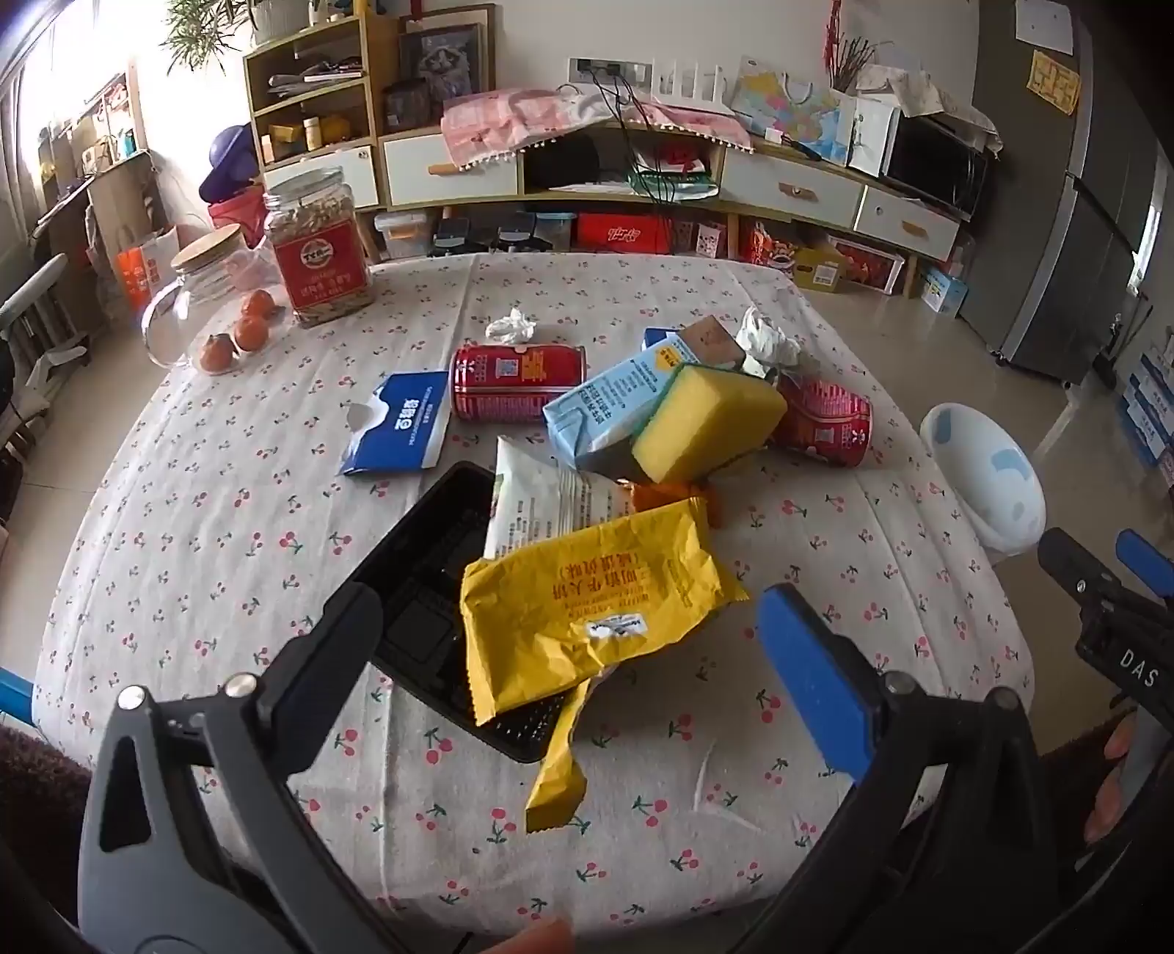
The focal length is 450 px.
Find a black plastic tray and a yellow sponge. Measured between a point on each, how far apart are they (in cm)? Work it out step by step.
Black plastic tray: at (417, 564), depth ~ 22.4 cm
Yellow sponge: at (715, 415), depth ~ 20.8 cm
Gap in the image plane ~ 16.8 cm
Depth gap = 22.4 - 20.8 = 1.6 cm
Distance = sqrt(gap in the image plane**2 + depth gap**2) = sqrt(16.8**2 + 1.6**2) = 16.9 cm
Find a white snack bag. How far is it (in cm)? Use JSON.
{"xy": [540, 501], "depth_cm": 21.2}
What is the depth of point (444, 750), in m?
0.17
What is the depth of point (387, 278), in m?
0.45
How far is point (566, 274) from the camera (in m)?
0.46
